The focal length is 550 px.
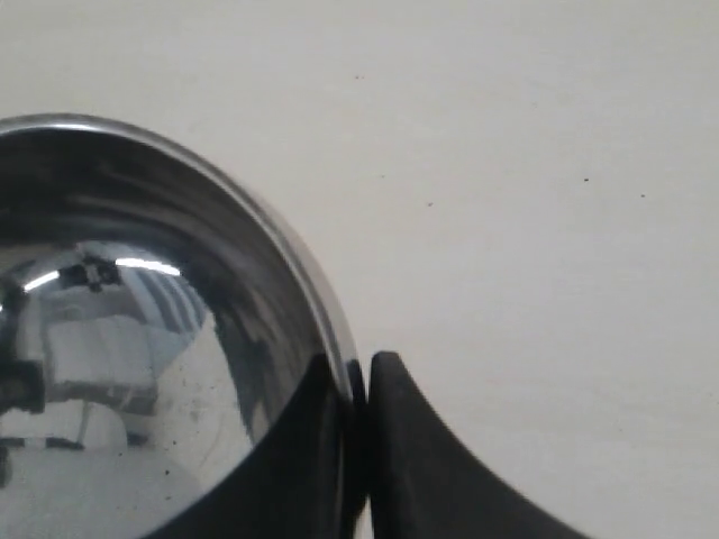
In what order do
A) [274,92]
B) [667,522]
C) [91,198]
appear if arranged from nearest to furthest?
[91,198], [667,522], [274,92]

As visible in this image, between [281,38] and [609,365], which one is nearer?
[609,365]

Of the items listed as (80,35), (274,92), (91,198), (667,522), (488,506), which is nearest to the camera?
(488,506)

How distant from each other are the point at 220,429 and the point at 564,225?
0.456 feet

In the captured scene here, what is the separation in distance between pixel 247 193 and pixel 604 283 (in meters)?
0.142

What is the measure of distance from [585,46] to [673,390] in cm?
12.7

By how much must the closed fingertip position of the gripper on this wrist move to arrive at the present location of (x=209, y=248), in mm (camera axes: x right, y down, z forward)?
(-38, -32, 25)

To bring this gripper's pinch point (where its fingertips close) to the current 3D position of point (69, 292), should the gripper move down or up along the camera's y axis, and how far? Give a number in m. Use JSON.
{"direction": "up", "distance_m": 0.020}

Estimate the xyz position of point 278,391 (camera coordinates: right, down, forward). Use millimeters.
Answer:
(-21, 37, 144)

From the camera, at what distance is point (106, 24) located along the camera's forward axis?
25.4 cm

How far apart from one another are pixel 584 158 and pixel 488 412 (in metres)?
0.101

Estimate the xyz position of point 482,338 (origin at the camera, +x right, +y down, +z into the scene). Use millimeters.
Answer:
(47, 34, 210)

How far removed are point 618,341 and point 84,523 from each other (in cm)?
17.6

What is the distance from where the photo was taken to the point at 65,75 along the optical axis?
25.7 cm

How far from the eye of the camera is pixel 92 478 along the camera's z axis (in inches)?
5.59

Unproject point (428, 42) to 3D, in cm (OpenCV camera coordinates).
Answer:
(2.8, -8.2, 22.0)

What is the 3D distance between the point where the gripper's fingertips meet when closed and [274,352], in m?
0.034

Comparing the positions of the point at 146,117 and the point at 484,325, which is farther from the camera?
the point at 146,117

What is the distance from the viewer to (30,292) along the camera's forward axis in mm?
146

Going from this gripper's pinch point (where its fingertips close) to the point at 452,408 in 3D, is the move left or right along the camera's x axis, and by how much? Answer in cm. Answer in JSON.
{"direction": "right", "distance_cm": 3.6}

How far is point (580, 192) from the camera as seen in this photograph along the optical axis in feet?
0.672

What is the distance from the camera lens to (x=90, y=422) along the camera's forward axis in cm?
14.3

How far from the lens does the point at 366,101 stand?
225mm

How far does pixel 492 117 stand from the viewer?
0.213m

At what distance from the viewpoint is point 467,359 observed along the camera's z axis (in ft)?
0.691

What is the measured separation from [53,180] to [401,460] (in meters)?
0.109
